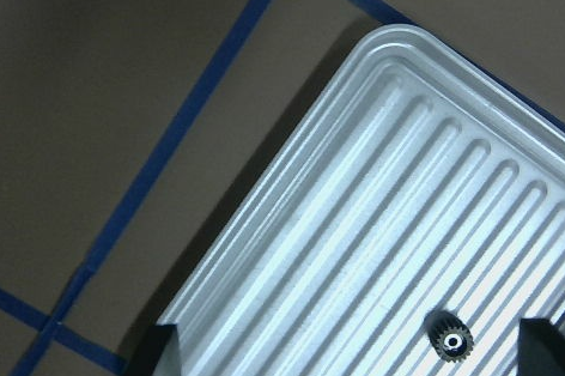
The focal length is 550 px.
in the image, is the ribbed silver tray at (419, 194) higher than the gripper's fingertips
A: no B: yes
B

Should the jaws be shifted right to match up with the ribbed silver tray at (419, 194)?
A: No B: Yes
B

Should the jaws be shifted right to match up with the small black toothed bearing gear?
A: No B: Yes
B

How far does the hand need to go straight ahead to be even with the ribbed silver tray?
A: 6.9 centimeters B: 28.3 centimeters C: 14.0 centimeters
C

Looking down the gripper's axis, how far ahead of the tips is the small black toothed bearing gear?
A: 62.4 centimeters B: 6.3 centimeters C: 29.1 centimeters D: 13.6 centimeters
D

